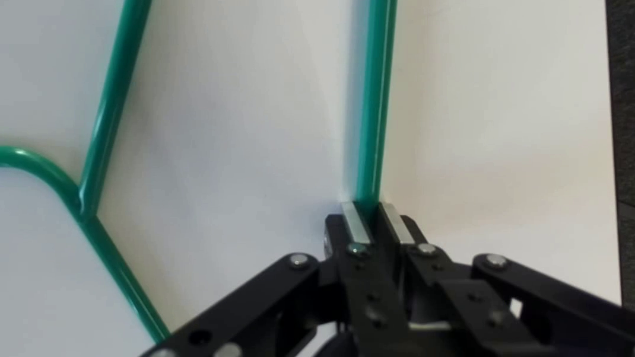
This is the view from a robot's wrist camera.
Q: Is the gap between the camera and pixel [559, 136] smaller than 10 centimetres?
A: no
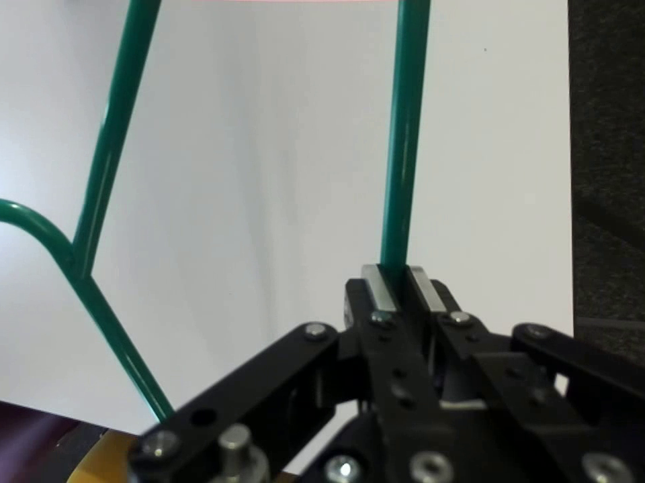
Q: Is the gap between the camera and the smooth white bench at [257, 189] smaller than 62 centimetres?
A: yes
